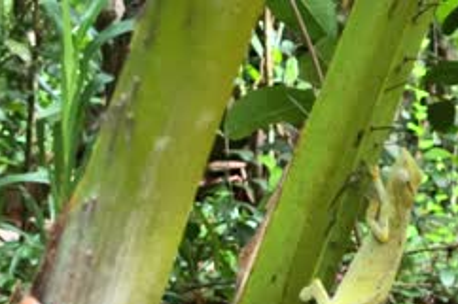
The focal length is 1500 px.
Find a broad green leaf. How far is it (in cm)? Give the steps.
Pixel: (267, 110)
Edge pixels: (224, 125), (313, 97)
Apparent size = √((313 - 224)² + (125 - 97)²) = 93 px
Actual size ≈ 9.7 cm
Distance = focal length × actual size / apparent size = 1500 × 9.7 / 93 = 156.5 cm
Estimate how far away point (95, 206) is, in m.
1.16
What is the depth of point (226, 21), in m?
1.18
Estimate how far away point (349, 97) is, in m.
1.38
